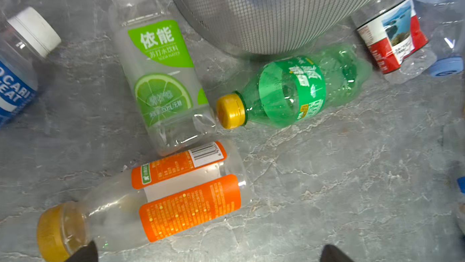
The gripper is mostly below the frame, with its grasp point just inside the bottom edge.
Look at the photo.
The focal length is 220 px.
Q: Is the arm lined up on the orange-labelled bottle near (x=155, y=199), give or take 2.5 cm?
A: no
Q: From this vantage point, how far off is the orange-labelled bottle near (x=155, y=199) in cm? A rough figure will do.
A: About 16 cm.
